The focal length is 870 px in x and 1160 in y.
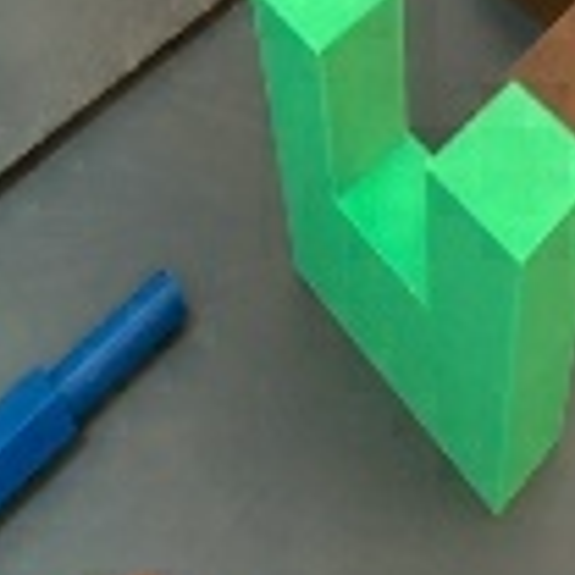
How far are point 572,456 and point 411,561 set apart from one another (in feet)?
0.187

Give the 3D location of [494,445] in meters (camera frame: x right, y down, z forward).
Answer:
(0.059, 0.033, 0.241)

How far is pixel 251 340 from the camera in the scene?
0.306 m

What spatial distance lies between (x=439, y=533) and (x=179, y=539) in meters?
0.080

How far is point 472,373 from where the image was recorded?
0.231 m

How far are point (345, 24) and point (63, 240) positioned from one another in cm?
15.4

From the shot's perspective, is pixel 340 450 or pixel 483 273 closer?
pixel 483 273

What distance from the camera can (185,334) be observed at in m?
0.311

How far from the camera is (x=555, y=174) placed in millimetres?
193

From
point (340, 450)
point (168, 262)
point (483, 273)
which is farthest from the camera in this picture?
point (168, 262)

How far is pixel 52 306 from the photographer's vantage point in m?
0.325

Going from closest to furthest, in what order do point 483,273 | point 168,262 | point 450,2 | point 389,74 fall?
1. point 483,273
2. point 389,74
3. point 168,262
4. point 450,2

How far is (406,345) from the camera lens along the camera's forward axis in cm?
26.2

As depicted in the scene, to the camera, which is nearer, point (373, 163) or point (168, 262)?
point (373, 163)

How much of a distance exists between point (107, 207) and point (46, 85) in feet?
0.148

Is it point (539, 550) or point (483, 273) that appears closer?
point (483, 273)

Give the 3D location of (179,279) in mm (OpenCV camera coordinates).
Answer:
(-37, -3, 322)

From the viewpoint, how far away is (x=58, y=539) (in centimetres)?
28.5

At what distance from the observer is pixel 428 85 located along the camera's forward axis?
0.347 meters

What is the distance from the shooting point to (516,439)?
0.792 feet

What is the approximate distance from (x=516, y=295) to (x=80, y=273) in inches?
7.33

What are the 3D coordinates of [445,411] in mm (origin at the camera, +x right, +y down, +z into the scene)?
(48, 28, 260)

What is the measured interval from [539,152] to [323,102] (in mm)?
62
